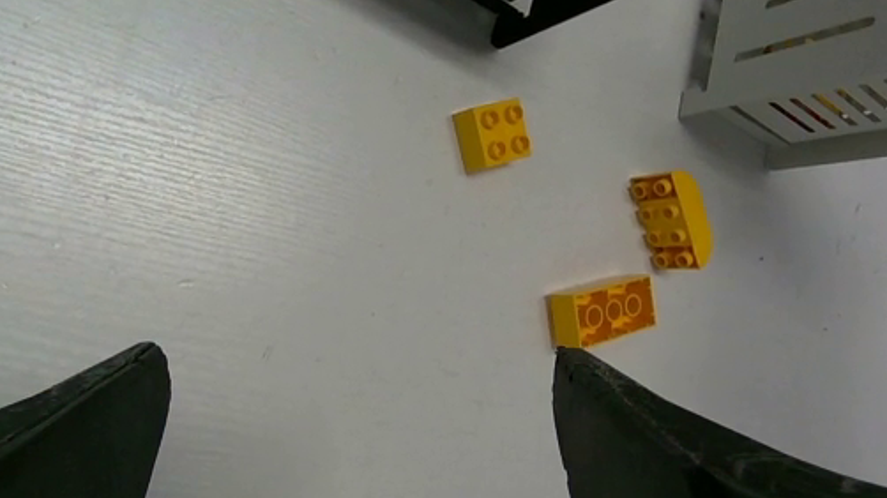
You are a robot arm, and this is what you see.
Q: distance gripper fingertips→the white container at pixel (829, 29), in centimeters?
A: I'd put it at 38.0cm.
